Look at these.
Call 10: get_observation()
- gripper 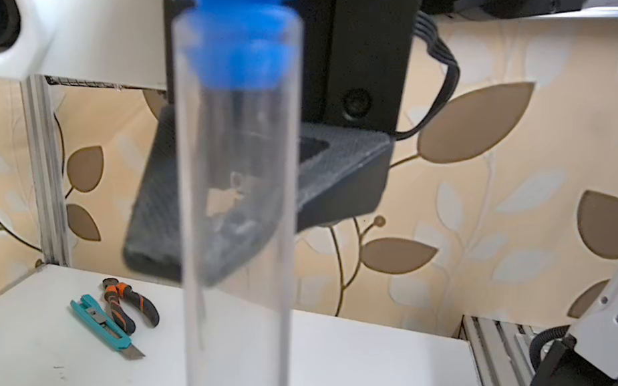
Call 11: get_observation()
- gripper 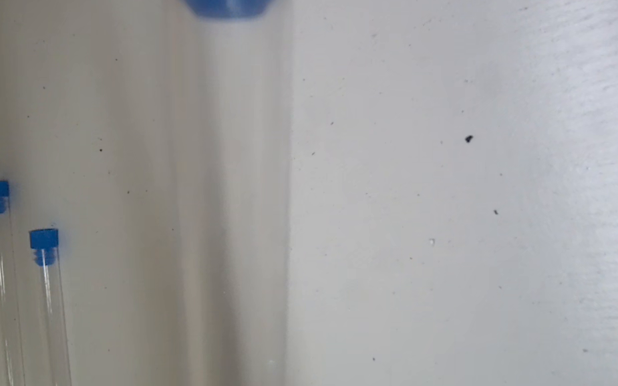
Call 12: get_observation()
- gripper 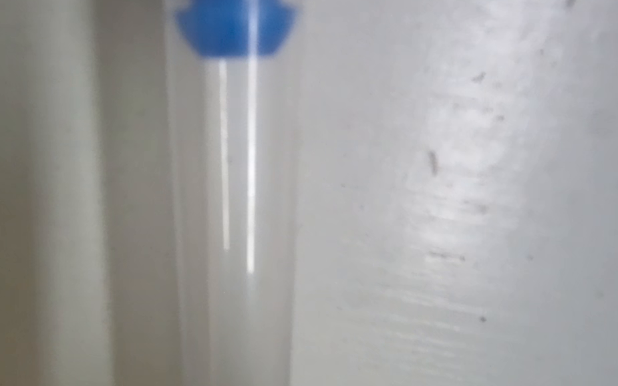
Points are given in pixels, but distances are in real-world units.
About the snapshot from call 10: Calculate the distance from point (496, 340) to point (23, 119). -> 80.1 centimetres
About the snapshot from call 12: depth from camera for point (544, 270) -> 9.5 centimetres
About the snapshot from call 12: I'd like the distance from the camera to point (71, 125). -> 7.5 centimetres
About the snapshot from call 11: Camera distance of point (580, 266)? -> 19.9 centimetres
